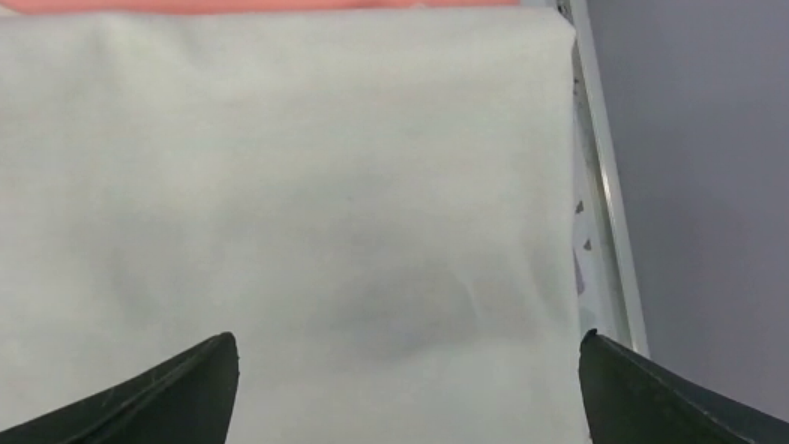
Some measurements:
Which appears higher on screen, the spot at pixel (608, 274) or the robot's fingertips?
The spot at pixel (608, 274).
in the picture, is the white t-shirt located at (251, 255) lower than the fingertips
No.
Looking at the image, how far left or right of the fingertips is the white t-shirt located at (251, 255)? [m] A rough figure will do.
Left by 0.06 meters.
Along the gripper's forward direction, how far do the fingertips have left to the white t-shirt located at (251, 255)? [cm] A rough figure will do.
Approximately 6 centimeters.
